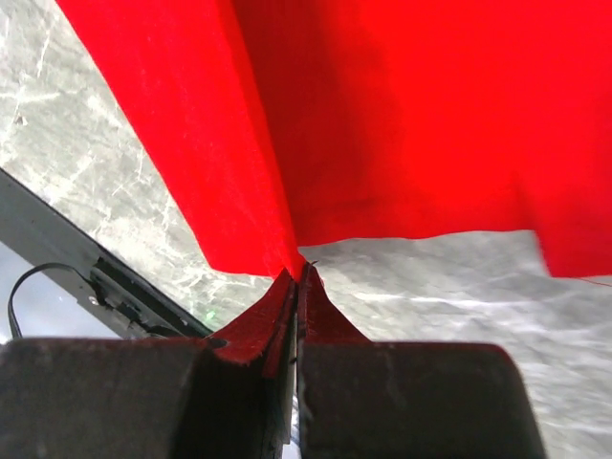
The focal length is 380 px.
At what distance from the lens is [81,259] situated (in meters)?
0.320

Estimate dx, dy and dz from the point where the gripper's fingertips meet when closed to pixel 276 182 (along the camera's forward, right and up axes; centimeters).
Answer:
(2.0, -1.1, 3.9)

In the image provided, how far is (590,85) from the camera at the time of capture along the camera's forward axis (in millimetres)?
107

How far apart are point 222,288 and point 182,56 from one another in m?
0.151

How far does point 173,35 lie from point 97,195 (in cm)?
15.0

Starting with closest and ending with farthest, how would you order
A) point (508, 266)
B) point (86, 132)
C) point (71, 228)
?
point (508, 266) → point (86, 132) → point (71, 228)

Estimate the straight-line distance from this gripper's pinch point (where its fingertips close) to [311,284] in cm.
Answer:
3.0

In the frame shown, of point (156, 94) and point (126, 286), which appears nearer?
point (156, 94)

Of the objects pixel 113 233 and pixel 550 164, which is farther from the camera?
pixel 113 233

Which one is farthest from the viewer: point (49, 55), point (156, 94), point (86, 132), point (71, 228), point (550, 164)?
point (71, 228)

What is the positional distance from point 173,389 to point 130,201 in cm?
23.8

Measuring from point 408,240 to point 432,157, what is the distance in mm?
44

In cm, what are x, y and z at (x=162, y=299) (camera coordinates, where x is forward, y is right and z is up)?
(30.5, -12.3, -5.9)

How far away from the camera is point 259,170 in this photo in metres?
0.167

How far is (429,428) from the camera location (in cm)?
2.9

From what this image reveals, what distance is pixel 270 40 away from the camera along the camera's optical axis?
0.135 meters

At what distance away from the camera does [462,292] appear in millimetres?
172

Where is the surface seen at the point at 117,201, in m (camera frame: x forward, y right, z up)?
(0.248, -0.131, 0.017)

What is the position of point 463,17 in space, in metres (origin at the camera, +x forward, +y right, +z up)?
(0.108, 0.044, 0.061)

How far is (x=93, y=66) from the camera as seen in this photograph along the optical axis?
18.7 centimetres

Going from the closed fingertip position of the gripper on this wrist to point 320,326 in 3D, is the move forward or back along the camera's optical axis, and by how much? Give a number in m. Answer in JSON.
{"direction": "back", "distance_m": 0.063}

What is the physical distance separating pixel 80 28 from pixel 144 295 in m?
0.202

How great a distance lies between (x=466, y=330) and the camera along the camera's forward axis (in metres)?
0.184

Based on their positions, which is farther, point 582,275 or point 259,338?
point 582,275

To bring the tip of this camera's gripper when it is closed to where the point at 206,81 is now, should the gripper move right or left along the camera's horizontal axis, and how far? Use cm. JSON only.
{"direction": "left", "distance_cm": 3.9}

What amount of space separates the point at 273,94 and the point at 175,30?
0.152 ft

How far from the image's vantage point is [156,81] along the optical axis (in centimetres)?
17.0
